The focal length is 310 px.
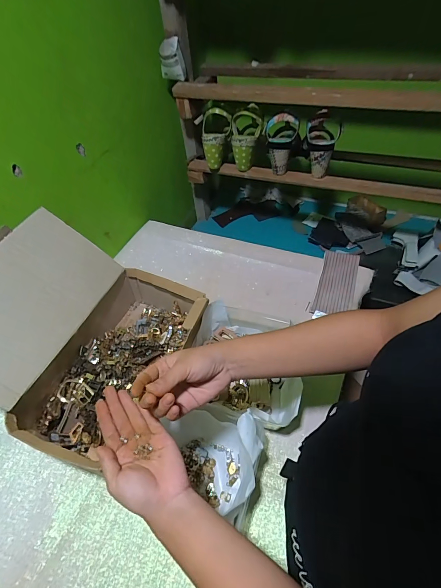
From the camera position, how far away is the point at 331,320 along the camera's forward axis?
394 millimetres

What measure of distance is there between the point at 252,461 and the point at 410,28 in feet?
3.256

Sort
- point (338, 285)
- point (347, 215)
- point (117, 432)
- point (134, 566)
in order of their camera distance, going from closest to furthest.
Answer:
point (117, 432), point (134, 566), point (338, 285), point (347, 215)

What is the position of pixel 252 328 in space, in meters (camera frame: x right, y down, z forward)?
(0.065, 0.069, 0.639)

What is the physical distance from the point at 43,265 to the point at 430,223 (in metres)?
1.150

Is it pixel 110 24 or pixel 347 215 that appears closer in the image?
pixel 110 24

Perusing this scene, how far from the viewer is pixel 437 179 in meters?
0.839

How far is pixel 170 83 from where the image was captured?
0.844m

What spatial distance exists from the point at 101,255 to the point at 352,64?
0.752m

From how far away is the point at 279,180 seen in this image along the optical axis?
0.853 metres

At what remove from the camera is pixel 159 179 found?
1.018 metres

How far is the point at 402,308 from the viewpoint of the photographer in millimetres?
357

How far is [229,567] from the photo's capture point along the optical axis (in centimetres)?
27.7

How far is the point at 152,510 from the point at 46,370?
0.322 metres

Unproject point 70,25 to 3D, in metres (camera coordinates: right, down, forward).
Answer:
(-0.286, -0.514, 0.599)

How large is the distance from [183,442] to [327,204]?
3.188 feet

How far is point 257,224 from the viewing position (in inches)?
43.86

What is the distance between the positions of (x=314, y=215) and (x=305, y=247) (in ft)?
0.516

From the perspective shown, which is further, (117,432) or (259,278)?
(259,278)

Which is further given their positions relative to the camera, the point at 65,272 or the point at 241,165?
the point at 241,165

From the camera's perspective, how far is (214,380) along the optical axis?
0.367 metres

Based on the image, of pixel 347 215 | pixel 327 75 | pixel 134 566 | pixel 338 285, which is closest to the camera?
pixel 134 566

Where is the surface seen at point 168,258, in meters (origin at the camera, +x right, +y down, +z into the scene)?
(-0.134, -0.092, 0.803)
